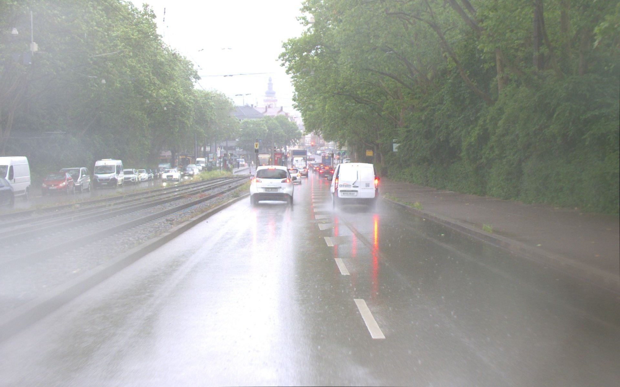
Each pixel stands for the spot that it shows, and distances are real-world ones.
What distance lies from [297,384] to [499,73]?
4529 centimetres

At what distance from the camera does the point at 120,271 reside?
15706mm

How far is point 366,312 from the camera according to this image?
1159 cm

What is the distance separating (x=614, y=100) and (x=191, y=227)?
13928mm

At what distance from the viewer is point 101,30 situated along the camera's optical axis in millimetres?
75789

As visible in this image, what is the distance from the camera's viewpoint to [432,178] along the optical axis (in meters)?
78.4

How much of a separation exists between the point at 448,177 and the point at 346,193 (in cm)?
2890

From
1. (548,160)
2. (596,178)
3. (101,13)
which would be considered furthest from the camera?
(101,13)

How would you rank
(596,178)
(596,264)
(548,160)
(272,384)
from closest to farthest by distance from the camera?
(272,384)
(596,264)
(596,178)
(548,160)

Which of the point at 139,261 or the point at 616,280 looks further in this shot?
the point at 139,261

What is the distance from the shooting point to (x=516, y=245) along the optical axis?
69.6 feet

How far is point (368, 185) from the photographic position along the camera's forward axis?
41.2 m

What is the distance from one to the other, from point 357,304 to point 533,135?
28.0 metres

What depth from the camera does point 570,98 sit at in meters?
33.2

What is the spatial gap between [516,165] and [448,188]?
673 inches

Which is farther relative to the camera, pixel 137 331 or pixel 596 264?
pixel 596 264

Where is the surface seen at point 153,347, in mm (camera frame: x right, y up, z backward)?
(-1291, -1320, -9271)

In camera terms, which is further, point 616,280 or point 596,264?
point 596,264

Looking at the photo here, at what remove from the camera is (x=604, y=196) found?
3177 cm

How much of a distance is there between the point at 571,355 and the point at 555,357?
148 mm

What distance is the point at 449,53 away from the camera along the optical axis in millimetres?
58352

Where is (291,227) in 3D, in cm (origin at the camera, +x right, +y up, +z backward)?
(-68, -155, -4533)

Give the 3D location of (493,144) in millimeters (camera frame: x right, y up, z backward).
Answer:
(8218, 1971, -48981)
